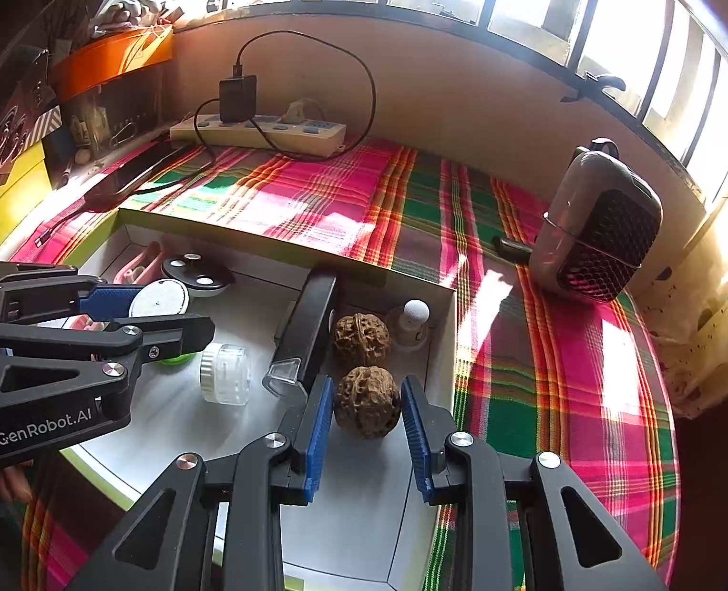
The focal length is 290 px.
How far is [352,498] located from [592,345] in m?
0.23

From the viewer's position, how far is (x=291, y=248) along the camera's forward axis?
0.495 ft

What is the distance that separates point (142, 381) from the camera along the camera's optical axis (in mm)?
117

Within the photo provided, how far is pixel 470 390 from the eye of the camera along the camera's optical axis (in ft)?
0.50

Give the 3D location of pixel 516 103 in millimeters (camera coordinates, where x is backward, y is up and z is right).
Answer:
(-303, 271, 210)

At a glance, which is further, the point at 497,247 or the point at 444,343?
the point at 497,247

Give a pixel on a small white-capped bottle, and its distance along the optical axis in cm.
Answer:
(414, 320), 13.9 cm

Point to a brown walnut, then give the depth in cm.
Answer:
(366, 402), 11.0 cm

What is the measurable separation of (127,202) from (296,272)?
227mm

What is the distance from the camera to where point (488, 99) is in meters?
0.31

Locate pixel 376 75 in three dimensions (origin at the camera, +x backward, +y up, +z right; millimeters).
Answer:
(-333, 316, 18)

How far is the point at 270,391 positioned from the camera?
12.3cm

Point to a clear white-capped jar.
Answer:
(225, 373)

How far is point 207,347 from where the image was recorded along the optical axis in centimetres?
11.3

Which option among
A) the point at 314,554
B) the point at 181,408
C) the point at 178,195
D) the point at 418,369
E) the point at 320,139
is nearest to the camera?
the point at 314,554

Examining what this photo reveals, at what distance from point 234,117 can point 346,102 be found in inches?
6.44

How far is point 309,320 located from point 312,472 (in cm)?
7.2

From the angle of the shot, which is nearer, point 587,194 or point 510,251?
point 587,194

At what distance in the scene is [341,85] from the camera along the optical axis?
35.2cm

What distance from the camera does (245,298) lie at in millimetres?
162
